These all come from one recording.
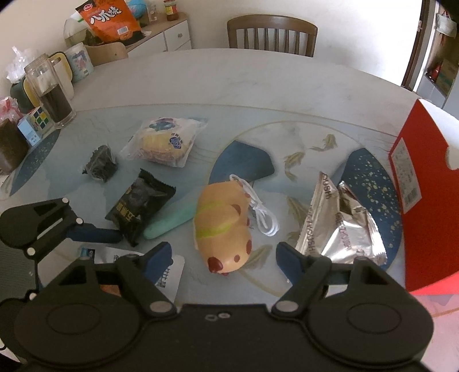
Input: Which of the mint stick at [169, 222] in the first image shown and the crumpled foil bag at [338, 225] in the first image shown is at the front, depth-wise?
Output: the crumpled foil bag
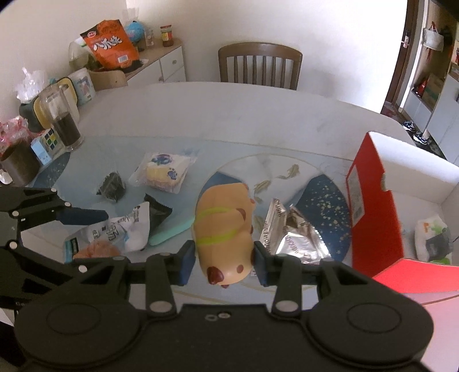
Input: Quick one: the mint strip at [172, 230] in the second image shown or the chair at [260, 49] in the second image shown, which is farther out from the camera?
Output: the chair
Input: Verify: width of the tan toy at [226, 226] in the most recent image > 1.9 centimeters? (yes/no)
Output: yes
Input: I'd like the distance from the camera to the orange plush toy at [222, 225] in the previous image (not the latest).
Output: 16.4 centimeters
